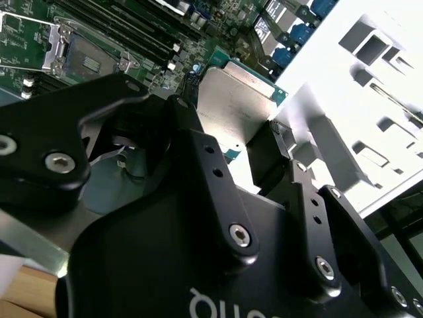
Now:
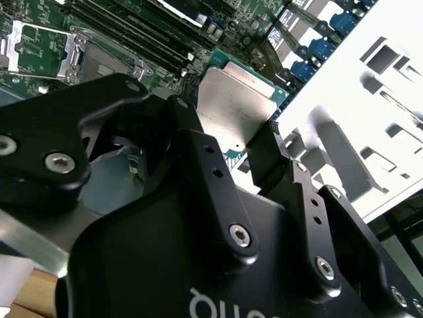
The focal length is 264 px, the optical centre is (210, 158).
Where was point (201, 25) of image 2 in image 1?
[183, 13]
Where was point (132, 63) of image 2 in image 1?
[118, 55]
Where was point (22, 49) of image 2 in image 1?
[6, 40]
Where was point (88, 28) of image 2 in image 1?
[72, 18]
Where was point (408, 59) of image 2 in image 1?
[398, 50]
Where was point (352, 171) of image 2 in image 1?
[341, 164]
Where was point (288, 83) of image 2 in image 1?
[271, 71]
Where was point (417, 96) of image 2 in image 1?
[408, 89]
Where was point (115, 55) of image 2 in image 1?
[101, 47]
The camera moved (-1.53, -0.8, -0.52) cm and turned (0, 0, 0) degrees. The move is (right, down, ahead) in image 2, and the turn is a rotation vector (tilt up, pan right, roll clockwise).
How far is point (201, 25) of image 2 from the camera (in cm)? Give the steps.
In image 1: (183, 13)
Lens distortion: small
Without the rotation = (183, 13) rotated by (0, 0, 0) degrees = (183, 13)
Shift in x = 183 - 201 = -18 px
Pixels from centre = 183 - 210 = -27 px
Depth = (focal length * move right - pixels from centre * move ahead) / shift = (264 * (-1.53) - (-27) * (-0.52)) / (-18) = (-403.92 - 14.04) / (-18) = -417.96 / (-18) = 23.2 cm
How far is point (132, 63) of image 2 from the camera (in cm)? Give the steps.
In image 1: (118, 55)
Lens distortion: small
Without the rotation = (118, 55) rotated by (0, 0, 0) degrees = (118, 55)
Shift in x = 118 - 132 = -14 px
Pixels from centre = 118 - 210 = -92 px
Depth = (focal length * move right - pixels from centre * move ahead) / shift = (264 * (-1.53) - (-92) * (-0.52)) / (-14) = (-403.92 - 47.84) / (-14) = -451.76 / (-14) = 32.3 cm
